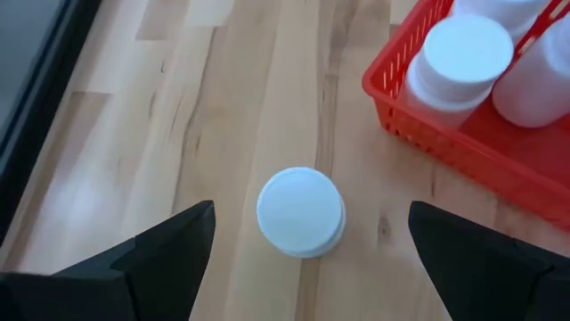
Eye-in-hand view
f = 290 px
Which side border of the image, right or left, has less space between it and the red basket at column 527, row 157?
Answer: right
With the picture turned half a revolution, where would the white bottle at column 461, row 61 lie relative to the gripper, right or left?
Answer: left
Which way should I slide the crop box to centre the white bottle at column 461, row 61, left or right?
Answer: right
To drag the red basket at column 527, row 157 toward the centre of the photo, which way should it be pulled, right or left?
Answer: left
